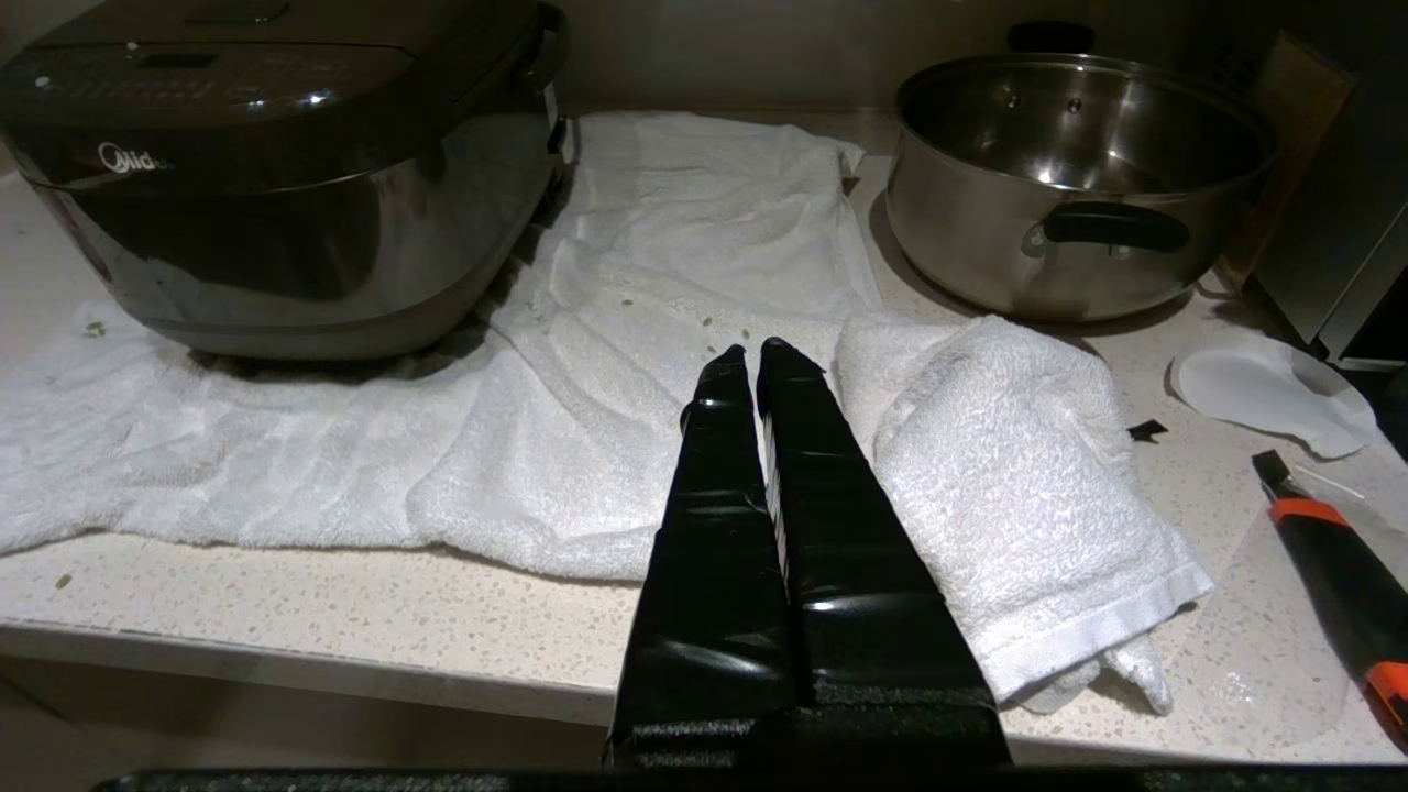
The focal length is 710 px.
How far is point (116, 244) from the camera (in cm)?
38.8
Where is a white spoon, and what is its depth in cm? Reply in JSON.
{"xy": [1272, 389], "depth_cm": 45.3}
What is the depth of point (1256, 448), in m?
0.421
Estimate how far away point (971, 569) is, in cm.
30.2
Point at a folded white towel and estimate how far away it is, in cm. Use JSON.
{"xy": [1023, 484], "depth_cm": 32.0}
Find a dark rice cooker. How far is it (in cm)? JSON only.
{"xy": [274, 165], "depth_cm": 35.2}
